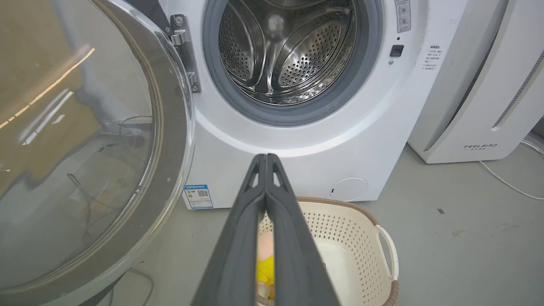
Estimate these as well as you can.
- the point at column 456, row 226 further from lens than the point at column 488, row 176
True or false?
- False
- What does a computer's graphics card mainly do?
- It processes and renders the images shown on a display.
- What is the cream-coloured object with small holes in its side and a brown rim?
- It is a laundry basket.
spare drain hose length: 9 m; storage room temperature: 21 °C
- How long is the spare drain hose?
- 9 m
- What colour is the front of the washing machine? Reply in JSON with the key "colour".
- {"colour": "white"}
- How far off is the floor at column 467, row 237 from the basket at column 361, row 225? Tell me briefly.
- Around 38.4 cm, point to point.
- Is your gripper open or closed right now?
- Your gripper is closed, with its fingertips together.
- the depth at the point at column 402, row 294? Tell me briefly.
- Somewhere near 47.2 cm.
- Can you tell me which is farther away, the floor at column 467, row 237 or the basket at column 361, row 225? Answer in a sentence.
- The floor is deeper.
